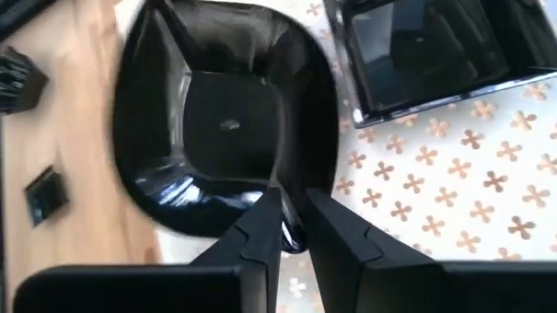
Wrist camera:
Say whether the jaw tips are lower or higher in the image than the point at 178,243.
higher
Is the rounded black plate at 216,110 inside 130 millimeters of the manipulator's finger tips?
yes
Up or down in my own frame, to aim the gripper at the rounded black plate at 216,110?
up
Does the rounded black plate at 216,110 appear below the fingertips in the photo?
no
